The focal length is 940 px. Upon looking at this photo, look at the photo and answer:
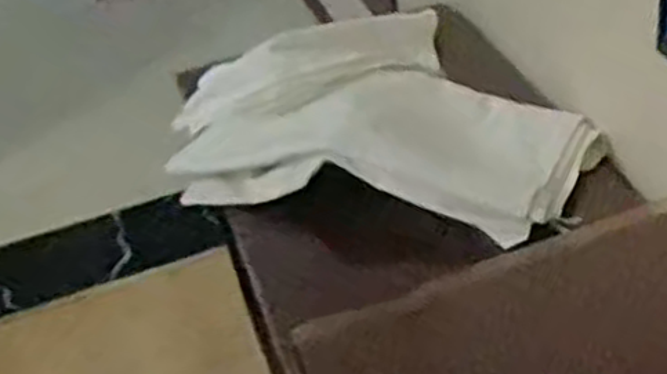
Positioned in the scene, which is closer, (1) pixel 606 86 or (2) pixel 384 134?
(2) pixel 384 134

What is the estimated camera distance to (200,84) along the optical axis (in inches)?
60.03

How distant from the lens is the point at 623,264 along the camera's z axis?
976 mm

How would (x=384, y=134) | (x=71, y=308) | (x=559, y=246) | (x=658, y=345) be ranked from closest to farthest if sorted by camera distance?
1. (x=658, y=345)
2. (x=559, y=246)
3. (x=384, y=134)
4. (x=71, y=308)

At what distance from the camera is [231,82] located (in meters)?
1.425

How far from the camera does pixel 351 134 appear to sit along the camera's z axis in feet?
4.016

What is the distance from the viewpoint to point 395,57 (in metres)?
1.500

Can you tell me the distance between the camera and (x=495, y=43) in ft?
5.172

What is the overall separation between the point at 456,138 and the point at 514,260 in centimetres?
31.1

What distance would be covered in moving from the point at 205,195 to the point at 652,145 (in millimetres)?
673

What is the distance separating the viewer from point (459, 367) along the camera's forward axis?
0.978 metres

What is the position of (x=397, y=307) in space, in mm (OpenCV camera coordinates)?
(70, 131, 1029)

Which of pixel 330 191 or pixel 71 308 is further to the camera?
pixel 71 308

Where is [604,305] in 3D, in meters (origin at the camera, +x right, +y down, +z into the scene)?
(0.283, 0.125, 0.961)

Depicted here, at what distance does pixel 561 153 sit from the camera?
1242mm

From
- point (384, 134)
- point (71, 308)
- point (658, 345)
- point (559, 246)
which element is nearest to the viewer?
point (658, 345)

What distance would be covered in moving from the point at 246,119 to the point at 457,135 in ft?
1.025

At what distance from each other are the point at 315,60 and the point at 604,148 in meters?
0.455

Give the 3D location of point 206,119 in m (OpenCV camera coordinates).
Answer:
(-0.180, -0.098, 1.409)

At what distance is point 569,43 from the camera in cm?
148.0

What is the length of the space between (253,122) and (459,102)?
0.300 metres

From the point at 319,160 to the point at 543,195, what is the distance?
292mm

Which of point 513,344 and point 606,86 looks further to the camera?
point 606,86
